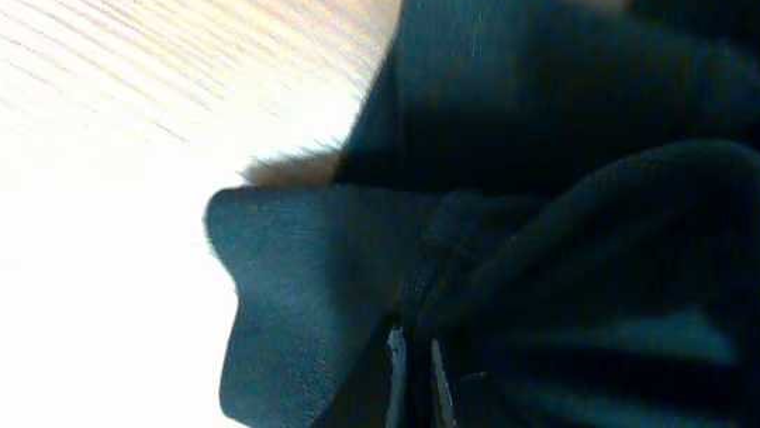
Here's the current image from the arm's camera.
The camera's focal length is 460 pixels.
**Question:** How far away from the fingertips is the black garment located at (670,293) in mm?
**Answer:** 70 mm.

